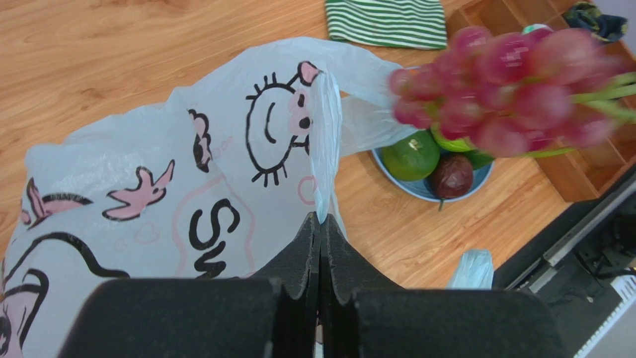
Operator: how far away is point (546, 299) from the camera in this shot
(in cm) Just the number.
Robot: 45.6
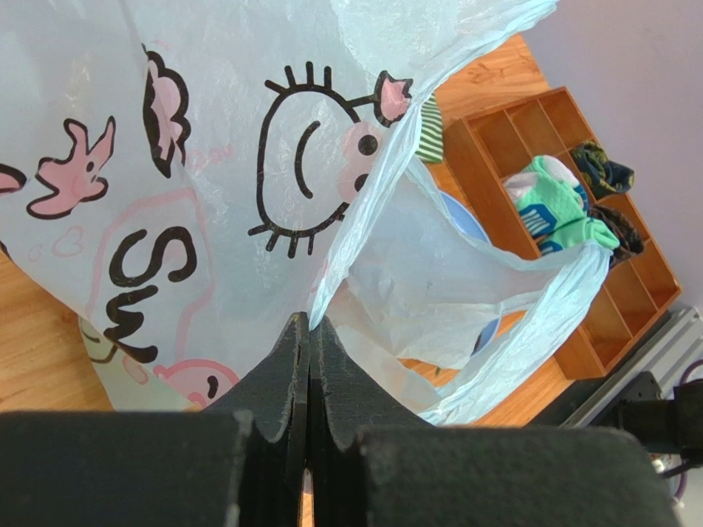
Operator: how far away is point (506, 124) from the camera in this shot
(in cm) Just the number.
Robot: 64.7
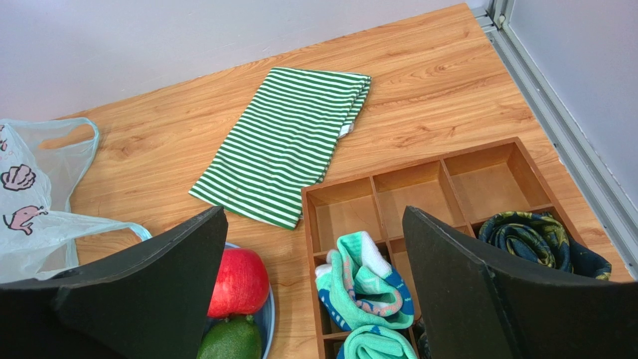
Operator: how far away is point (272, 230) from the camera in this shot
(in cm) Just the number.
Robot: 43.8
